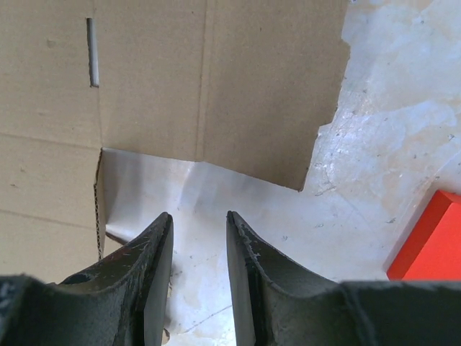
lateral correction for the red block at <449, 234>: right
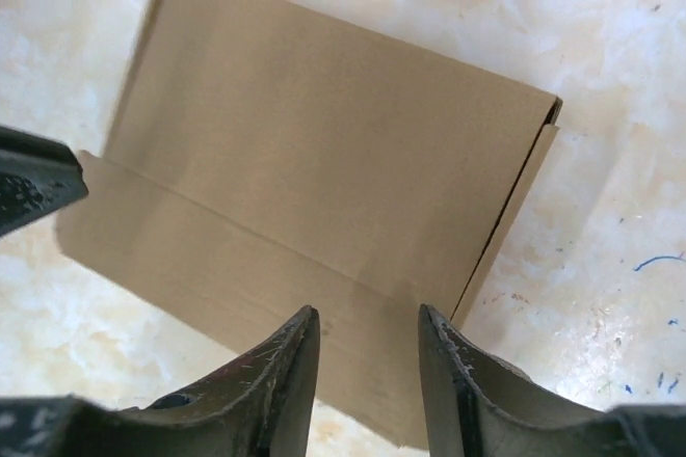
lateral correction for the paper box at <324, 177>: left
